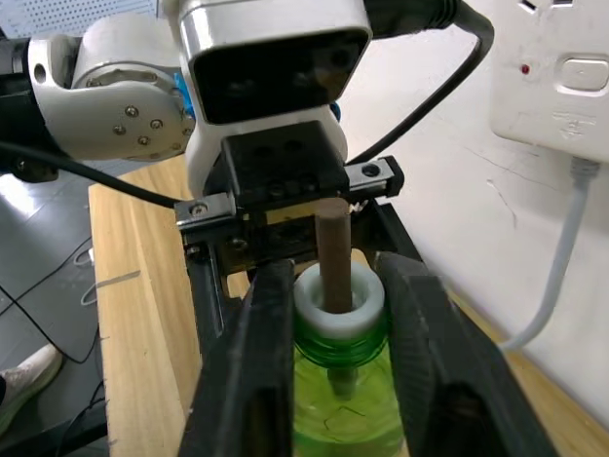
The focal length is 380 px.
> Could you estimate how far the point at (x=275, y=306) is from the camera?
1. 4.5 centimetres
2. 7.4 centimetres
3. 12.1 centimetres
2.
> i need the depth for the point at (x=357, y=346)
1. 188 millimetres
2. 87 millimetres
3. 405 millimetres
2.
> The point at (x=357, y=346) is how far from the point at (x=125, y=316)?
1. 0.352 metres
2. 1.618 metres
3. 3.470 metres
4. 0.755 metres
1.
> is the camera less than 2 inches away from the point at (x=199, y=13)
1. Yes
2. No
2.
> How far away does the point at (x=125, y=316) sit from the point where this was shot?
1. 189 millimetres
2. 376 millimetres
2.
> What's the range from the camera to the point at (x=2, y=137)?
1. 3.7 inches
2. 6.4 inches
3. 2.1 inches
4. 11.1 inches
2.
